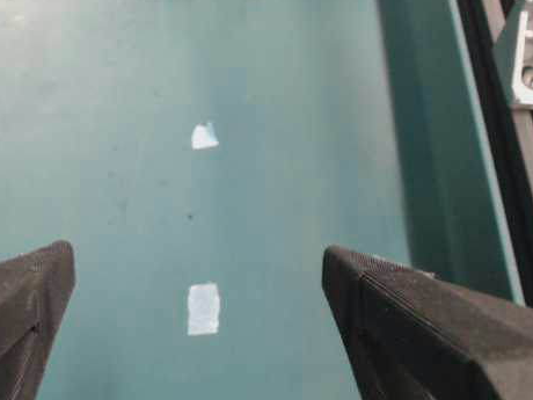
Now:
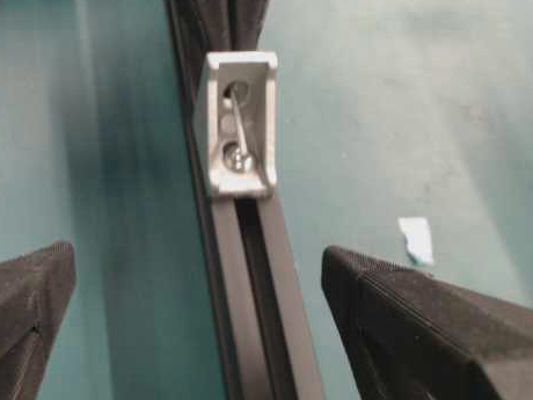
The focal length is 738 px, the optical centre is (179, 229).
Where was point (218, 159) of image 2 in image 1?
[518, 77]
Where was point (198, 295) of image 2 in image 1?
[478, 196]
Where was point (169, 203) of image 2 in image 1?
[450, 123]
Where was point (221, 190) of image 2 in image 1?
[521, 102]
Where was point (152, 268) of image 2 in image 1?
[438, 172]
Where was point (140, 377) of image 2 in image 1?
[434, 253]
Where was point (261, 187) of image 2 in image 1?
out of view
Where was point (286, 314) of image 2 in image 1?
out of view
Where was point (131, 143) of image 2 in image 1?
[415, 73]
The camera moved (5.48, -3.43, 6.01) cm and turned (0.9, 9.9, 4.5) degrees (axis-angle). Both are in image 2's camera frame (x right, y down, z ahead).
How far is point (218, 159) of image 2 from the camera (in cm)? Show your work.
Match in image 1: (518, 77)
Lens distortion: small
Without the rotation = (518, 77) rotated by (-0.9, -9.9, -4.5) degrees = (362, 78)
Shift in x = 362 - 218 = 144 px
Pixels from centre = 362 - 179 = 183 px
Depth = (focal length * move right - pixels from centre * move ahead) / shift = (738 * 5.48 - 183 * 6.01) / 144 = (4044.24 - 1099.83) / 144 = 2944.41 / 144 = 20.4 cm
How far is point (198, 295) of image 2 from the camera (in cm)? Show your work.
Match in image 1: (478, 196)
Lens distortion: small
Without the rotation = (478, 196) rotated by (-0.9, -9.9, -4.5) degrees = (335, 192)
Shift in x = 335 - 198 = 137 px
Pixels from centre = 335 - 179 = 156 px
Depth = (focal length * move right - pixels from centre * move ahead) / shift = (738 * 5.48 - 156 * 6.01) / 137 = (4044.24 - 937.56) / 137 = 3106.68 / 137 = 22.7 cm
